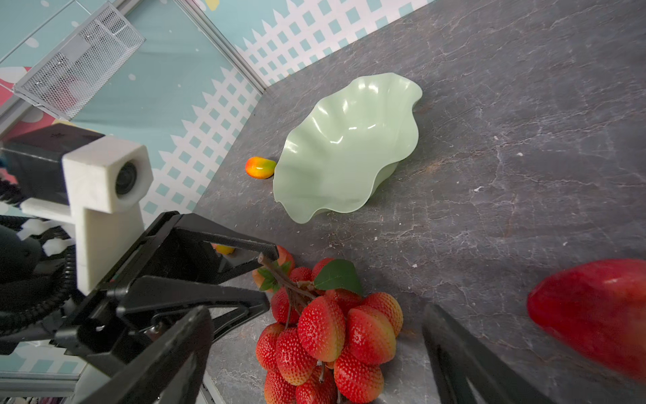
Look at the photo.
* **width across the big orange-red strawberry seen at <321, 323>:** 0.035m.
